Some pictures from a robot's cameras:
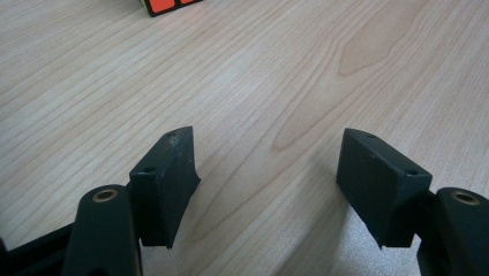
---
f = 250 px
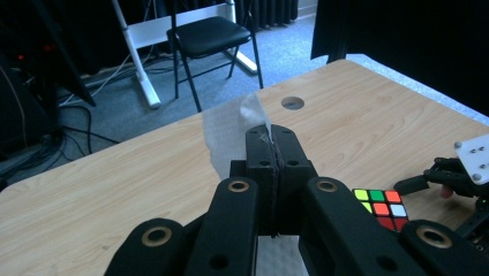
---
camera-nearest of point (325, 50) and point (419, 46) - point (419, 46)
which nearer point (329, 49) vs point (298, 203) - point (298, 203)
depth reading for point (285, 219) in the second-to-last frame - 10cm
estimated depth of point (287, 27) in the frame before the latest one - 15cm
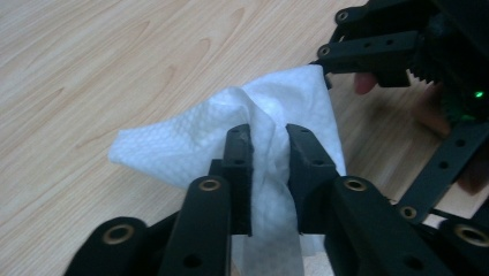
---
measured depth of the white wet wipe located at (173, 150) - 11cm
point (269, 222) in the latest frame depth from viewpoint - 9cm
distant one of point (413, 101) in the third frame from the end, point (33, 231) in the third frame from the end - point (413, 101) in the third frame from the end
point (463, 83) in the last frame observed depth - 10cm
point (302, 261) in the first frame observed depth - 9cm
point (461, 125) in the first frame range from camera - 12cm
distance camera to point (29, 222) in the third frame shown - 16cm
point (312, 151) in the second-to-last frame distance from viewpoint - 44cm
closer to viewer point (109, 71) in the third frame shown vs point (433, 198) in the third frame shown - point (433, 198) in the third frame shown
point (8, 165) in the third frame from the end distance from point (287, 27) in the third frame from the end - 16cm
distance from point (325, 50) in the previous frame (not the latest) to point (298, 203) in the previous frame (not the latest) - 159cm
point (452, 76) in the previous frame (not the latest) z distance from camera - 115cm
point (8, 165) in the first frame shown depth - 11cm
